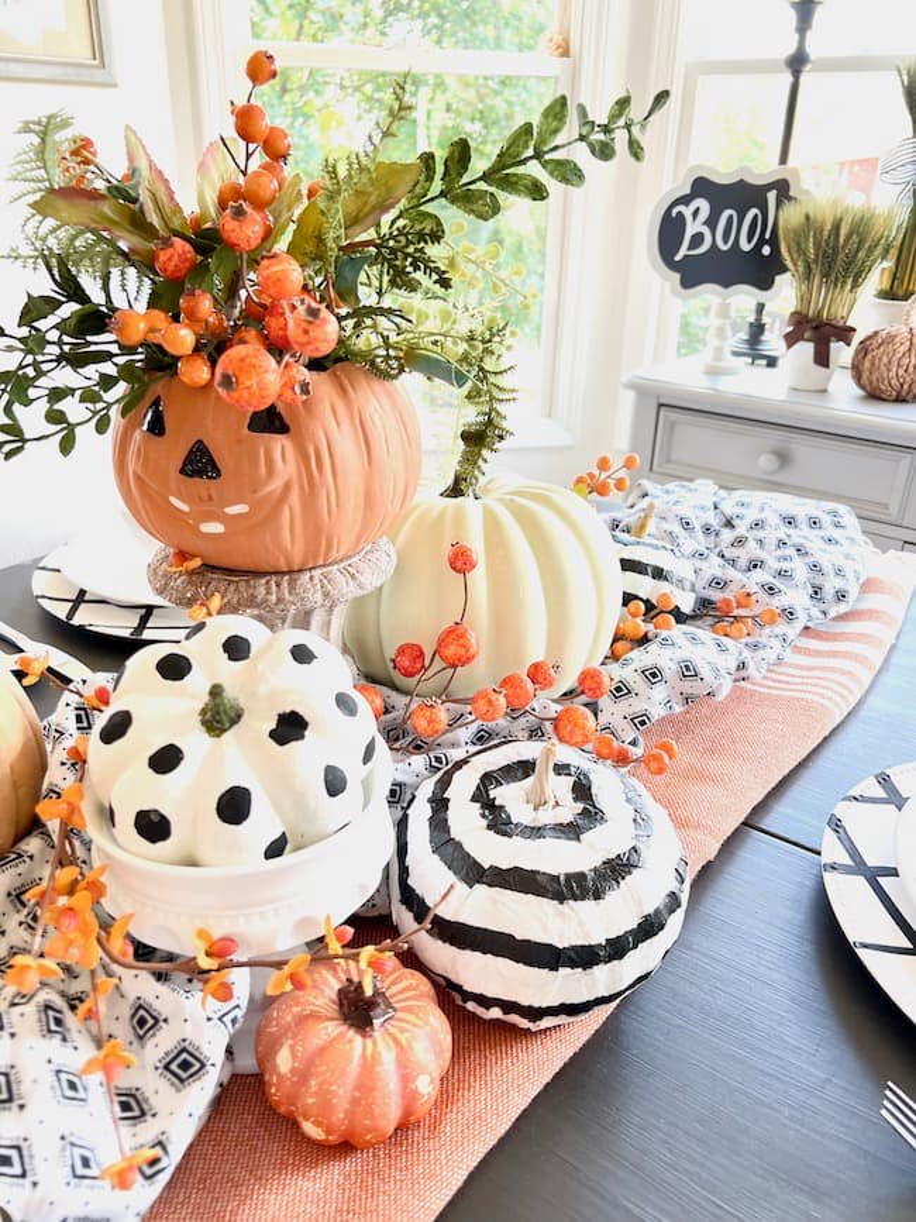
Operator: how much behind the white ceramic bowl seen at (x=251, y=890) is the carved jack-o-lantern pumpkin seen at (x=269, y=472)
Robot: about 15.5 centimetres
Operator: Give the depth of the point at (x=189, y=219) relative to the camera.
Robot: about 82.8 centimetres
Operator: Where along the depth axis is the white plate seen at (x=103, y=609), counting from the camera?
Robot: about 124.0 centimetres
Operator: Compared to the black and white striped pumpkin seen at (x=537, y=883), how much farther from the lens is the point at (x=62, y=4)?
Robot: about 107.2 centimetres
